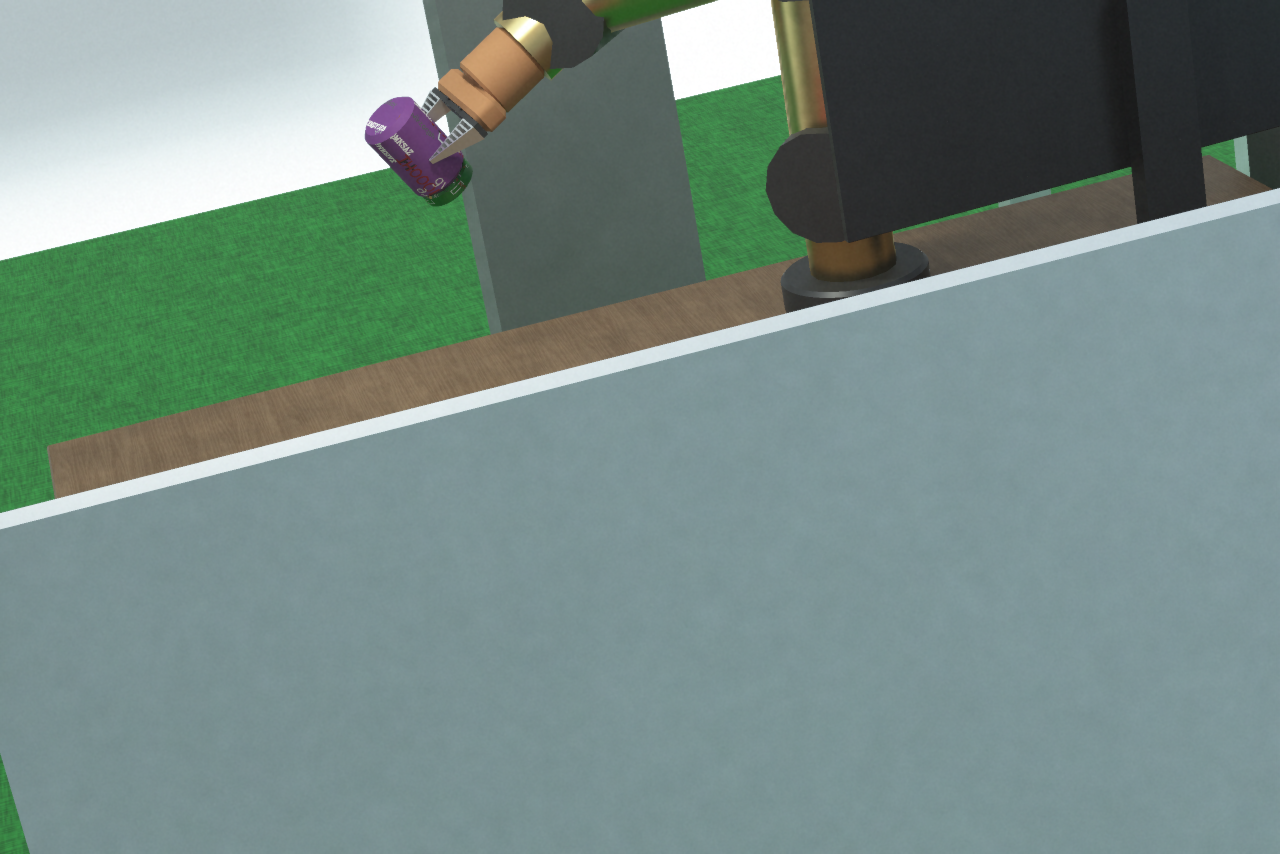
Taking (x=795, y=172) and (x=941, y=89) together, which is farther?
(x=795, y=172)

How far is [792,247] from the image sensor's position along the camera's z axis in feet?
17.783

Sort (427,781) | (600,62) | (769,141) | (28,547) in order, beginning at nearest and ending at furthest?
1. (28,547)
2. (427,781)
3. (600,62)
4. (769,141)

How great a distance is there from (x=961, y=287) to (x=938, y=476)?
0.318ft

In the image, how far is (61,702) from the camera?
127.2 centimetres

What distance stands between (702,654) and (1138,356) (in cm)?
26.1

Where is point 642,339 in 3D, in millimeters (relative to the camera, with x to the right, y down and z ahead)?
(2, -81, 2540)

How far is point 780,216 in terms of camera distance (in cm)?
246.4

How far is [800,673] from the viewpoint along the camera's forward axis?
1.366m

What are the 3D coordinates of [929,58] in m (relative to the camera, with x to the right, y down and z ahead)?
(0.240, -0.306, 2.274)

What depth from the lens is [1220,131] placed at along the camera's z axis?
2379mm

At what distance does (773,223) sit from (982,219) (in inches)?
114.09

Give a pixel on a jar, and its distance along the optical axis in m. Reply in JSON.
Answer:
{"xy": [413, 149], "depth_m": 2.594}

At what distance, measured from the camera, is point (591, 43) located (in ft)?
8.477

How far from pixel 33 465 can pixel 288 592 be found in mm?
3855

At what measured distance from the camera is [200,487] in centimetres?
125.5

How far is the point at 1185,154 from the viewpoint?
2.345m

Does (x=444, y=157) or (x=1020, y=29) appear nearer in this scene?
(x=1020, y=29)
